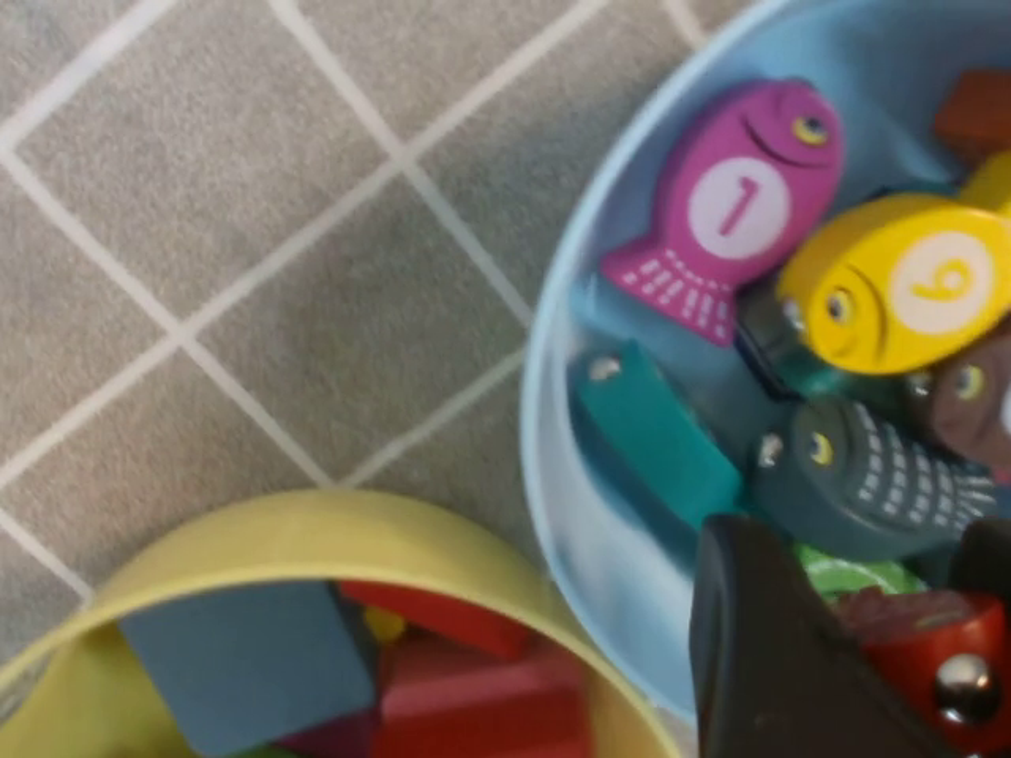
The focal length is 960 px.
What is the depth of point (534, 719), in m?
0.172
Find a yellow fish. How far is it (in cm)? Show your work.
Position in the image: (901, 280)
Opposite edges: (884, 198), (944, 358)
Size in the image = sqrt((944 - 884)^2 + (358 - 198)^2) = 171 px
Actual size: about 2.6 cm
Distance = focal length * actual size / size in the image = 960 * 2.6 / 171 = 14.6 cm
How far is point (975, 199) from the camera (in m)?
0.143
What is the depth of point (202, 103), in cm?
15.8
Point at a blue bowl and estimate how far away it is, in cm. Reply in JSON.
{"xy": [886, 59], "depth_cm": 14.9}
